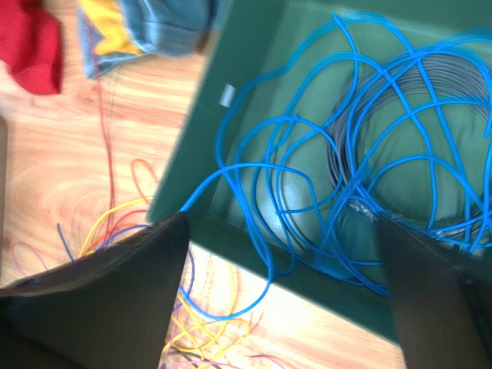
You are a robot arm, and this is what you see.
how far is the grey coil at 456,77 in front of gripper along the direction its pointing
Approximately 9.8 cm.
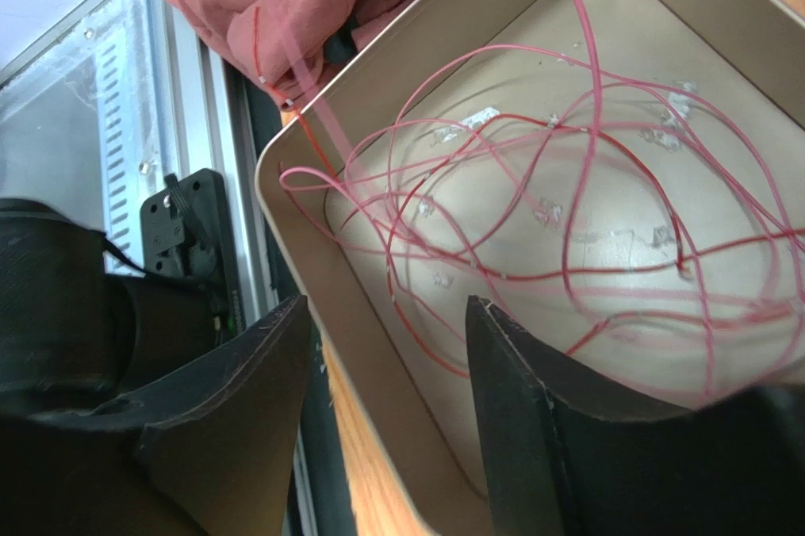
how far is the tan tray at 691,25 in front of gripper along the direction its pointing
Approximately 11.9 cm.
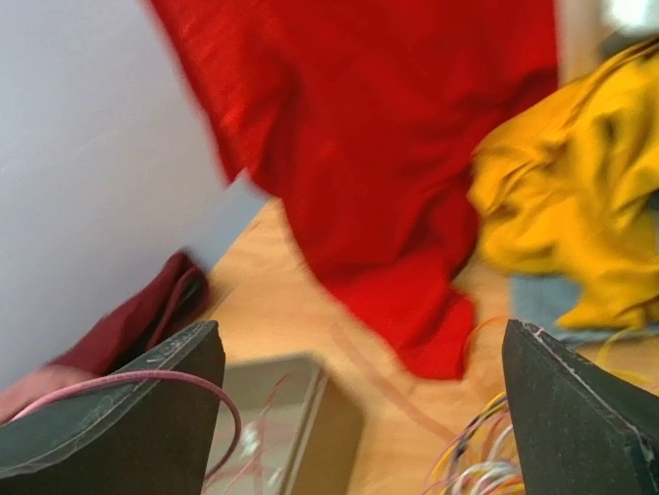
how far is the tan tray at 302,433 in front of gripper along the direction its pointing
Approximately 8.2 cm.
